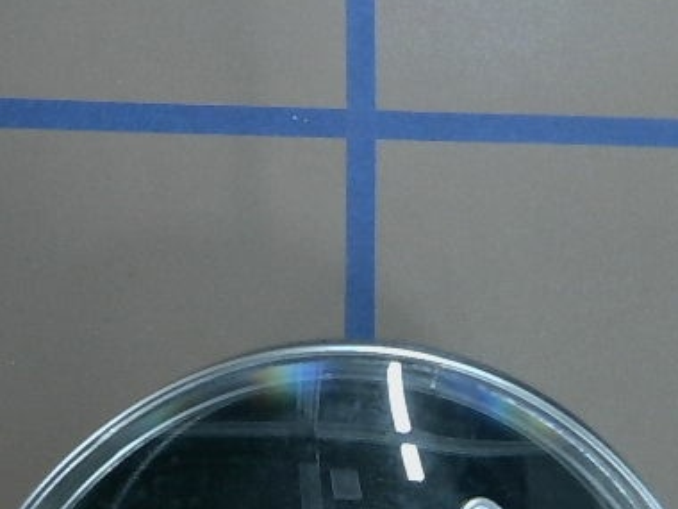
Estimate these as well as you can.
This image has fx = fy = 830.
### How far back from the lens is the spot at pixel 566,220 in centimeters? Number only.
28.8

### Does the gap between the lens and the spot at pixel 600,333 exceed 10 cm?
Yes.

### Depth estimate for the spot at pixel 345,334, please. Use centimeters. Number only.
27.6

